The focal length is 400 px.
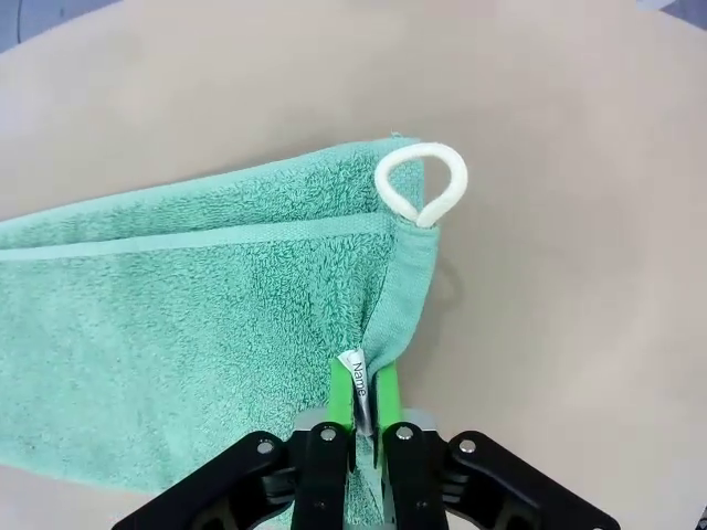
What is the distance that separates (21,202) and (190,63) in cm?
13.8

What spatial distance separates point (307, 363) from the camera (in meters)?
0.17

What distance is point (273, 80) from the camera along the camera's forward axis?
0.586 ft

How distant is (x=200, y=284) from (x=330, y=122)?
0.323 feet

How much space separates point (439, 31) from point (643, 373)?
245 millimetres

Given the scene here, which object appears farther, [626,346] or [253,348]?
[626,346]

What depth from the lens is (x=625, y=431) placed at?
221 millimetres

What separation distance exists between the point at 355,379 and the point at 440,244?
90 mm

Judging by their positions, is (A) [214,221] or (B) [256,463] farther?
(A) [214,221]

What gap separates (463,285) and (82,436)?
0.24 m

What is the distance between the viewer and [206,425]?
7.26 inches

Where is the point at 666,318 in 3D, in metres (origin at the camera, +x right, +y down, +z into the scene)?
(0.205, 0.029, 0.206)

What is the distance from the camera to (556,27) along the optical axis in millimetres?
174

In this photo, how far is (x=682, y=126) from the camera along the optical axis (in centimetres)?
18.4

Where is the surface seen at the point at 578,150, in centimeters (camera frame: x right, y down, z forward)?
(12.1, -6.8, 18.7)

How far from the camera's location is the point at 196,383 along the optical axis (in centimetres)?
18.3

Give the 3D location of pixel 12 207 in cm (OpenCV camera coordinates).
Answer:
(-21.6, -4.3, 18.3)

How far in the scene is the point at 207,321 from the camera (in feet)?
0.58

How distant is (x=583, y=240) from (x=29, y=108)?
34.2 cm

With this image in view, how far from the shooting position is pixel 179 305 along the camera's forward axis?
177 millimetres

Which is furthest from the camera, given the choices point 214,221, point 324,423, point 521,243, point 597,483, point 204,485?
point 597,483

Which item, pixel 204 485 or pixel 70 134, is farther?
pixel 70 134

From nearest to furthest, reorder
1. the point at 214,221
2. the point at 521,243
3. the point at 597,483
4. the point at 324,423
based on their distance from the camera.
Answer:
the point at 324,423
the point at 214,221
the point at 521,243
the point at 597,483
